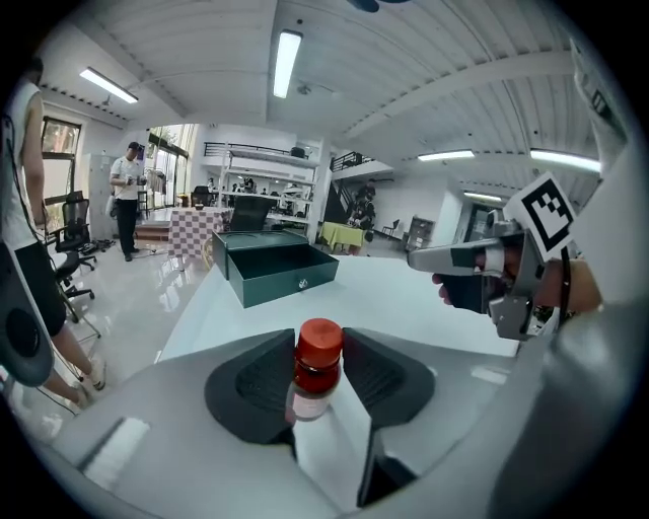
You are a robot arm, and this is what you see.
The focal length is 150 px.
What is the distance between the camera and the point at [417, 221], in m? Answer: 4.77 metres.
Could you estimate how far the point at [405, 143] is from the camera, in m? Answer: 2.91 metres.
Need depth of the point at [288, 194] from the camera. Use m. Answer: 3.11 metres.
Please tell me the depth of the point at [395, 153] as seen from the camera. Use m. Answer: 3.60 metres.
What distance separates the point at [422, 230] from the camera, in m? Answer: 4.64 metres.
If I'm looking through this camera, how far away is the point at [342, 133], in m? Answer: 3.21 metres.
